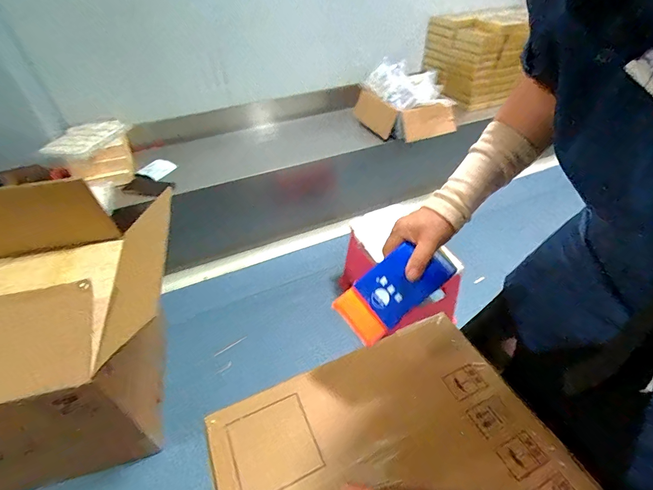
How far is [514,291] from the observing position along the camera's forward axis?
0.601m

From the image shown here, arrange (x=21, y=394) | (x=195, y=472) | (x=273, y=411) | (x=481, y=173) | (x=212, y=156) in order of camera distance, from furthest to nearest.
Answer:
(x=212, y=156)
(x=195, y=472)
(x=21, y=394)
(x=273, y=411)
(x=481, y=173)

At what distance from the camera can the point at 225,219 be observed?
1259mm

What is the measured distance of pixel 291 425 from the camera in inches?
18.08

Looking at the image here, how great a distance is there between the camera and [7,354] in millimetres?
655

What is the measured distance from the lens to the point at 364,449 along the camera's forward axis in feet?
1.429

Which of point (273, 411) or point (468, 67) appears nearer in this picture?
point (273, 411)

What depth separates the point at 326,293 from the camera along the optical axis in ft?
4.251

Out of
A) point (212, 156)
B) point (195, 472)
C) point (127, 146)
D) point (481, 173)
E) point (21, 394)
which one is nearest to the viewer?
point (481, 173)

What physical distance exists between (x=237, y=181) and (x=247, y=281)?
0.376m

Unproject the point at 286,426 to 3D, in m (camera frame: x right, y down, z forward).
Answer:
(-0.054, 0.241, 0.458)

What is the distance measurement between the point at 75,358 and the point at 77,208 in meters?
0.415

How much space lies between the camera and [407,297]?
1.399 ft

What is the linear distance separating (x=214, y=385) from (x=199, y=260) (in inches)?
18.12

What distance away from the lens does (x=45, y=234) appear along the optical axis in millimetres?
961

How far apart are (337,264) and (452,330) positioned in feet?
2.632

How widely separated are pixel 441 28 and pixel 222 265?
51.65 inches

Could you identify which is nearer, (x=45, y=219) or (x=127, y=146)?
(x=45, y=219)

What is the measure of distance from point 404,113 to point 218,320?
993 mm

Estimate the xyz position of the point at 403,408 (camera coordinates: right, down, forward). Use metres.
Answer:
(0.105, 0.224, 0.471)

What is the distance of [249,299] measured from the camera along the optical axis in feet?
4.085

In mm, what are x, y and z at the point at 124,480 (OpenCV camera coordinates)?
(-503, 587, 859)

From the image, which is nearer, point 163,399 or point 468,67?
point 163,399
